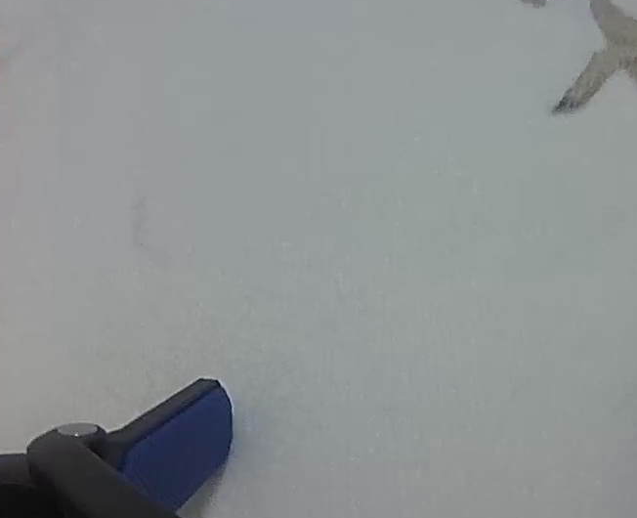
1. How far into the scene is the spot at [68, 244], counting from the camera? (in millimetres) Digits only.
192
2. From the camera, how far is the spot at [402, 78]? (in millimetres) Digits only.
247
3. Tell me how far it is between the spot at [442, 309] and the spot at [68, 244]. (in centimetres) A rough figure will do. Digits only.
10
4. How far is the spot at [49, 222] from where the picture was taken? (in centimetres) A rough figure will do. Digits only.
20
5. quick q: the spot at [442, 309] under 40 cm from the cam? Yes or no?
Yes
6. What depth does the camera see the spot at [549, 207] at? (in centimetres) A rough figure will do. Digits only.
20
